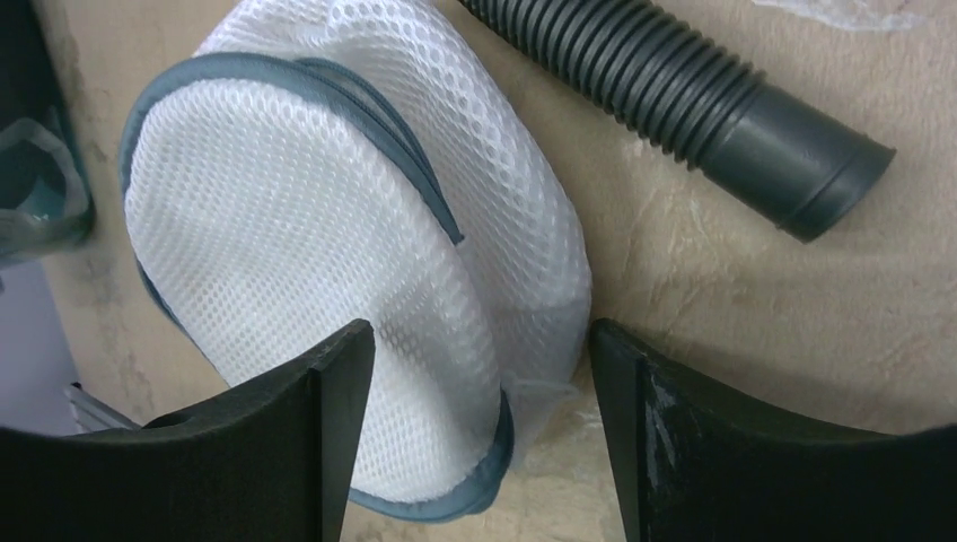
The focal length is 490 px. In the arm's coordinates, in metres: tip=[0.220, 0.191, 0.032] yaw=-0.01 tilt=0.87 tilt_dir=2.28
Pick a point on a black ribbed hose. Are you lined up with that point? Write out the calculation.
Black ribbed hose: at (796, 164)
Going straight down, the gripper lands at: (482, 329)
Error right in the picture ≈ 0.074 m
Error up in the picture ≈ 0.051 m
Picture right, in the arm's axes = (cos(yaw), sin(yaw)) = (cos(-0.01), sin(-0.01)) = (1.000, -0.010)
Picture up, in the arm's axes = (-sin(yaw), cos(yaw)) = (0.010, 1.000)
Move = error right × picture right + error up × picture up = 0.074 × (1.000, -0.010) + 0.051 × (0.010, 1.000) = (0.075, 0.050) m
Target = tip + move = (0.220, 0.191) + (0.075, 0.050) = (0.295, 0.241) m
Length of the move = √(0.075² + 0.050²) = 0.090 m
Lined up (within 0.02 m)? 0.090 ≥ 0.02, so no
